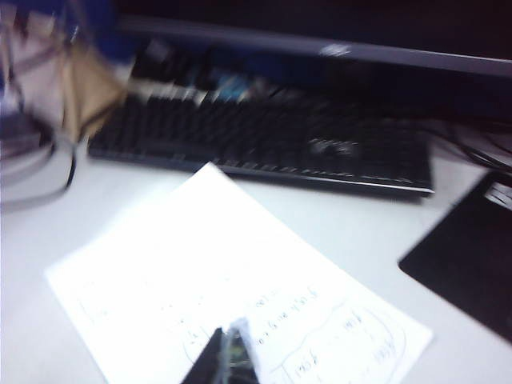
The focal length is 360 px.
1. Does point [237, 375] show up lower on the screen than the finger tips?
yes
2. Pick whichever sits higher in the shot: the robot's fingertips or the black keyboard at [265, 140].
the black keyboard at [265, 140]
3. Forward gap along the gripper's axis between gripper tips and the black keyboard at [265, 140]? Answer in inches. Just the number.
13.7
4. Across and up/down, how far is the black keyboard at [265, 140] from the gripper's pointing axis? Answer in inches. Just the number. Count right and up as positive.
(0.3, -3.8)
